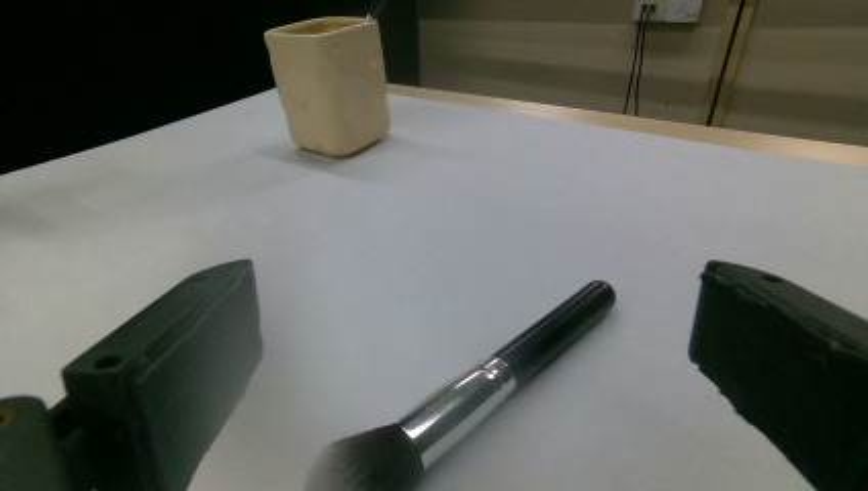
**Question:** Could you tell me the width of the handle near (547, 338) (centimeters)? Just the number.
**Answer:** 1.5

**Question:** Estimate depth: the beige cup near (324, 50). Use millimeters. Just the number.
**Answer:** 356

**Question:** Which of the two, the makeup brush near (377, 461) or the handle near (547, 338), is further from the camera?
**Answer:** handle

